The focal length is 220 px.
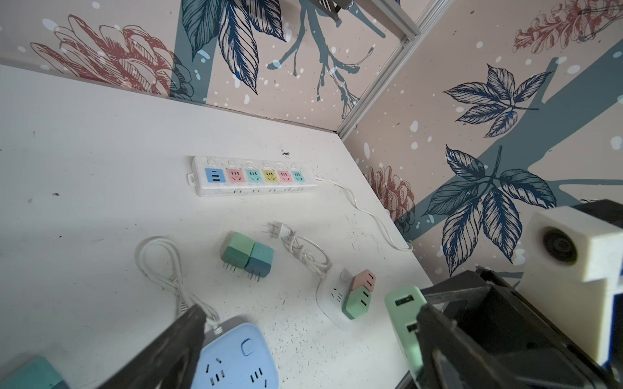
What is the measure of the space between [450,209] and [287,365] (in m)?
0.61

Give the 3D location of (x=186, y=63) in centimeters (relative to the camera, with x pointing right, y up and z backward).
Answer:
(-30.2, 28.7, -53.3)

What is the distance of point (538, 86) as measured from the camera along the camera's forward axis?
0.51m

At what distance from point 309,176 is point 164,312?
40.8 centimetres

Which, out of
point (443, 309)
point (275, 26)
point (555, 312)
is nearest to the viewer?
point (555, 312)

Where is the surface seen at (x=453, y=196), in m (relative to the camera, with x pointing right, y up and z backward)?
(0.435, -0.021, -0.665)

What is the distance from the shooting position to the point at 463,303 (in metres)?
0.18

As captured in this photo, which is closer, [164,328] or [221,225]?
[164,328]

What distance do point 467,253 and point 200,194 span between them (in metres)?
0.73

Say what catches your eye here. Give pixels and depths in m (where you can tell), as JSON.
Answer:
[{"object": "white socket block", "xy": [331, 294], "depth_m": 0.417}, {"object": "looped white cable", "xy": [157, 259]}]

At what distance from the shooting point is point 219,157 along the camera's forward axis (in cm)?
46.6

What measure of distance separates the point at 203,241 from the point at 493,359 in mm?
394

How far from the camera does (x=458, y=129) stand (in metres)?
0.64

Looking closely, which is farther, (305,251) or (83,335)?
(305,251)

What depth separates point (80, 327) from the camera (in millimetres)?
248

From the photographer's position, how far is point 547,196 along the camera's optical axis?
51.2 cm

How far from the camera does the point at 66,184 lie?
0.32 m

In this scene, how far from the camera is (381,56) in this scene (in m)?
0.77
